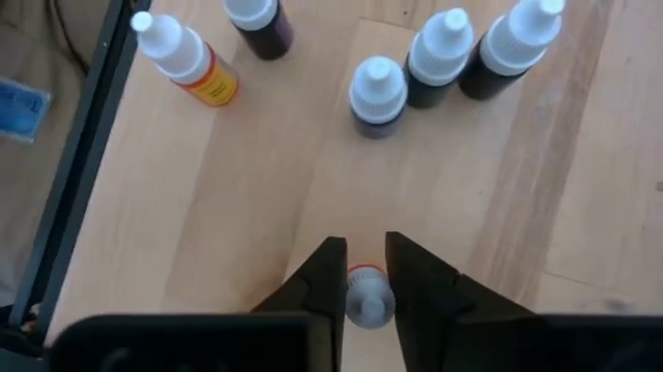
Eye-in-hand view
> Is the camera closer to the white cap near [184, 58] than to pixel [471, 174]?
Yes
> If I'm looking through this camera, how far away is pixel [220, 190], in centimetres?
13.8 cm
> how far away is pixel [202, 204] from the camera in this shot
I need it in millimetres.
138 mm
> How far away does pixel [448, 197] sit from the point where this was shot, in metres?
0.130 m
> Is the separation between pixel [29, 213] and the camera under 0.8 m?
Yes
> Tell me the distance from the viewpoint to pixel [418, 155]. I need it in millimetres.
132 mm
